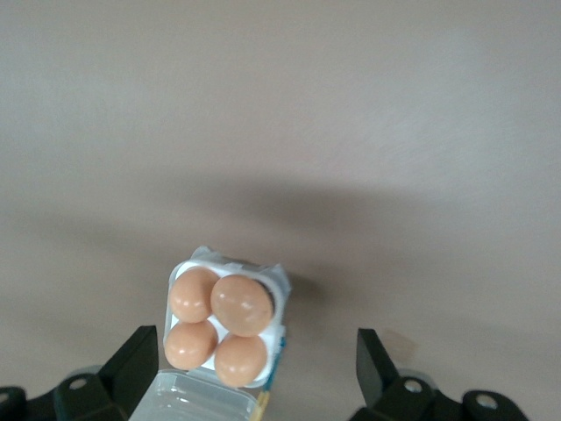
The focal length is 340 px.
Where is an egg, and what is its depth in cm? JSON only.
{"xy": [191, 342], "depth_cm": 26.3}
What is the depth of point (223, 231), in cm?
30.9
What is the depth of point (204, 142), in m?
0.303
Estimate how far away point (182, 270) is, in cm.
28.6
